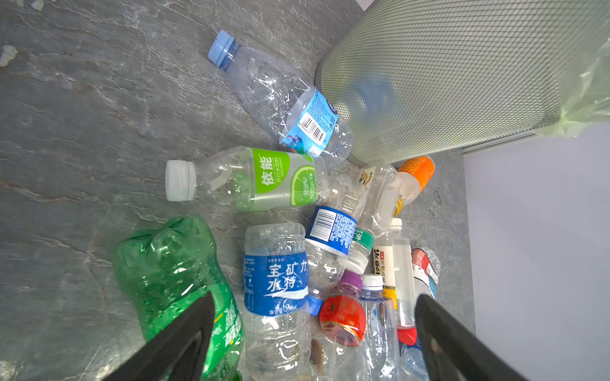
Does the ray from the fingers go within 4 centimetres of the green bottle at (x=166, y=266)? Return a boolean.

False

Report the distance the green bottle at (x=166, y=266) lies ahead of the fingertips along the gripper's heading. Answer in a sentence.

The green bottle at (x=166, y=266) lies ahead of the gripper tips, along the gripper axis, by 1.7 inches.

